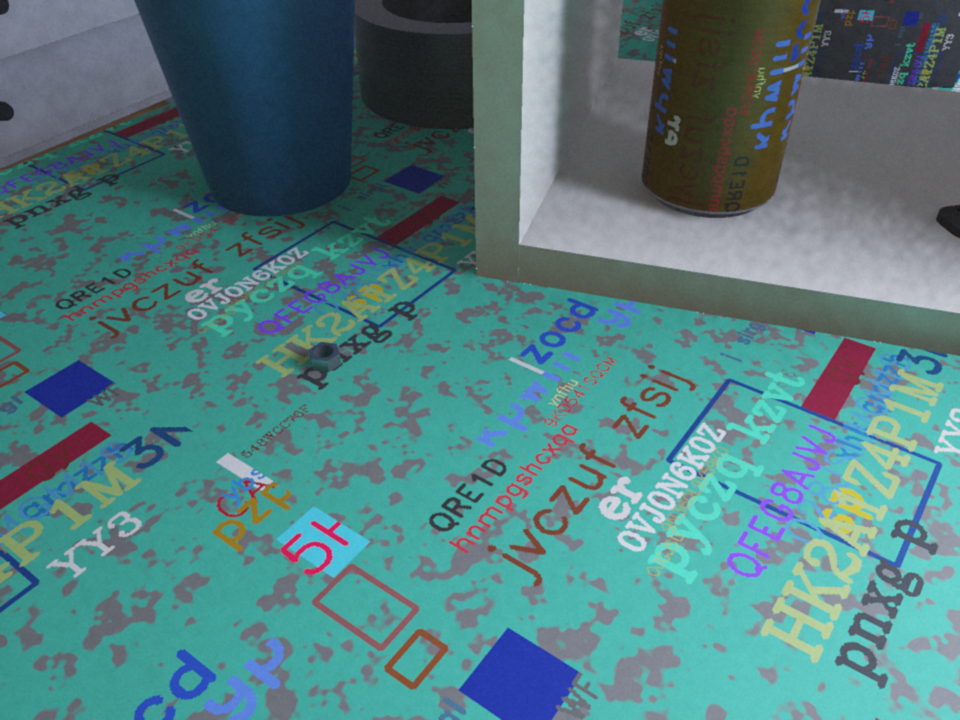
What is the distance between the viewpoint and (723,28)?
27.8cm

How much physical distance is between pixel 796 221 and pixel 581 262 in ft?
0.286

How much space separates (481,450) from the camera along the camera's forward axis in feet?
0.832

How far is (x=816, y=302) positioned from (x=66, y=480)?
0.812 feet

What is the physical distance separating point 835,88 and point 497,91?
23.2cm

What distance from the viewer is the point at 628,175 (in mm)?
354

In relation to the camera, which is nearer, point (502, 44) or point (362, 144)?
point (502, 44)

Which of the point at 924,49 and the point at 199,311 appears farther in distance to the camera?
the point at 924,49

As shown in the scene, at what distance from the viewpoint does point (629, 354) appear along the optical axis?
0.288 metres

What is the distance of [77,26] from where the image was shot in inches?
46.02

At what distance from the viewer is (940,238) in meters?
0.312

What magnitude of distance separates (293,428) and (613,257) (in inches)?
5.07

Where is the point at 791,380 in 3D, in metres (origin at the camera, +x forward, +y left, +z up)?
(0.277, -0.103, -0.007)

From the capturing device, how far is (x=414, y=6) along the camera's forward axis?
18.62 inches

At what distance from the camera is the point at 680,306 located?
308 millimetres

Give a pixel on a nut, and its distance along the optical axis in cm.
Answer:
[328,355], 28.9 cm

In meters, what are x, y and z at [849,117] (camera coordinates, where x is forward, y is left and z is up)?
(0.396, -0.174, 0.114)

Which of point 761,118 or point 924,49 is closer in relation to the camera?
point 761,118
